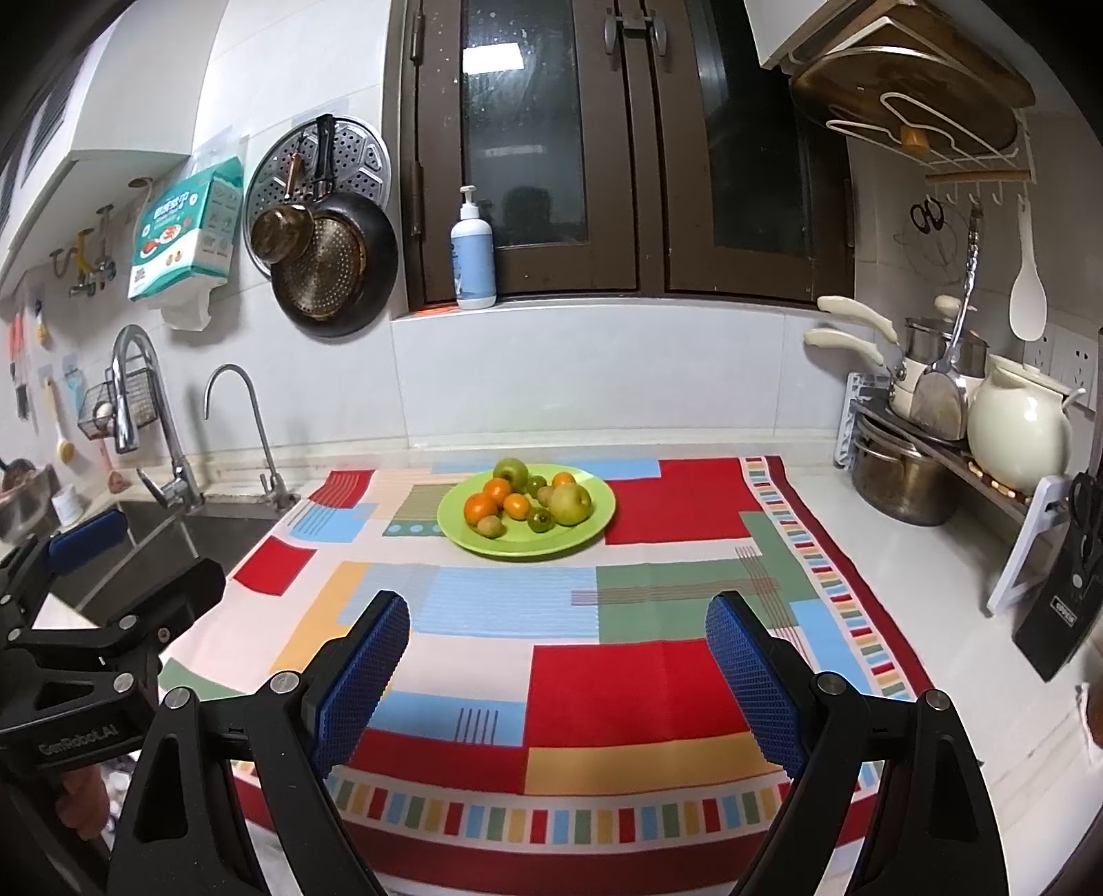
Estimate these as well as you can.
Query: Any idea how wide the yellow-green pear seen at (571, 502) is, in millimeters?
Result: 47
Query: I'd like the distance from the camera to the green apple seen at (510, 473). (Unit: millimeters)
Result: 553
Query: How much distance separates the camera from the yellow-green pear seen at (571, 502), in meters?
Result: 0.479
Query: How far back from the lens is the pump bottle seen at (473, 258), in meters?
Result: 0.533
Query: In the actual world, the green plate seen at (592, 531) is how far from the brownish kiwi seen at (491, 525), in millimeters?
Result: 114
